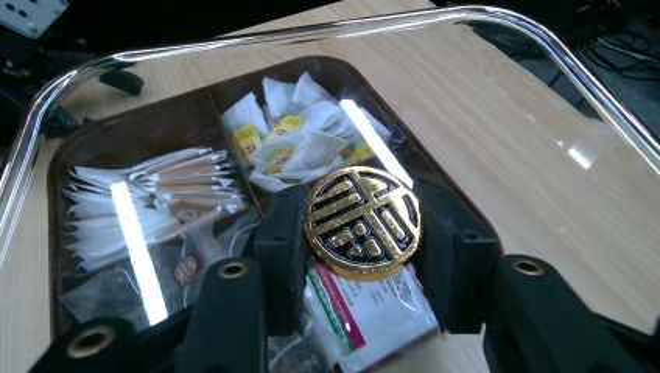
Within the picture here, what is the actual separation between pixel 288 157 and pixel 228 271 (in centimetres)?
20.2

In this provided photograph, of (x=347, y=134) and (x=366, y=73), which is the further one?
(x=366, y=73)

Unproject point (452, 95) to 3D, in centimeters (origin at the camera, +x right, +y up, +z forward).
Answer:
(13.7, 10.1, 37.7)

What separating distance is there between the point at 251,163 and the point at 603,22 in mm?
1947

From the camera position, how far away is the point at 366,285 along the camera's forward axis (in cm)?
20.4

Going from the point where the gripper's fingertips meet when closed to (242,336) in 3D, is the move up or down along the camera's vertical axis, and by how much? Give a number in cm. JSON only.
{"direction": "down", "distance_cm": 1.6}

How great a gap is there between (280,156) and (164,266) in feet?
0.370

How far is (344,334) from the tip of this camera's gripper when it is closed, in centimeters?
11.2

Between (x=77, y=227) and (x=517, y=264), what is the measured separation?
0.262 m

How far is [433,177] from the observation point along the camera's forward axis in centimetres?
24.7

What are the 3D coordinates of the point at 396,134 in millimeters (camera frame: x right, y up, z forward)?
(53, 41, 271)

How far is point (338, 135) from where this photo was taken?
0.282 m

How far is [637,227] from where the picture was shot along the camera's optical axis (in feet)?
0.926

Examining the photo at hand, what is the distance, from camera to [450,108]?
1.203ft

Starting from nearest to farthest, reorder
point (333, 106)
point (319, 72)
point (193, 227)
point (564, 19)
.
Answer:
point (193, 227) < point (333, 106) < point (319, 72) < point (564, 19)

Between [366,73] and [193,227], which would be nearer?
[193,227]

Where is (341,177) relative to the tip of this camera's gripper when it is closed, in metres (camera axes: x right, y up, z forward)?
(-0.005, 0.009, -0.012)

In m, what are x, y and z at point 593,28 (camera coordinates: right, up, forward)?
(1.195, 0.713, 1.518)

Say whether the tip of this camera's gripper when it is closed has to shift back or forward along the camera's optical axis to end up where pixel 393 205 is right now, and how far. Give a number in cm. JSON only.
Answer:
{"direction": "back", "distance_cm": 2.0}

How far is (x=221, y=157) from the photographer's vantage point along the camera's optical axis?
0.280 meters

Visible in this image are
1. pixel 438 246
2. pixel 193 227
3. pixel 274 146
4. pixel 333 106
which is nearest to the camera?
pixel 438 246

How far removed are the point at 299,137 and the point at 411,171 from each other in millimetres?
92

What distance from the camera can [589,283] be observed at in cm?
25.5

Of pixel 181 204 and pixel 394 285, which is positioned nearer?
pixel 394 285

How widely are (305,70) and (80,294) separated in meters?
0.247

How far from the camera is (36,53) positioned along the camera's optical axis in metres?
0.291

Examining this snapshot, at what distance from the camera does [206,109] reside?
30.5cm
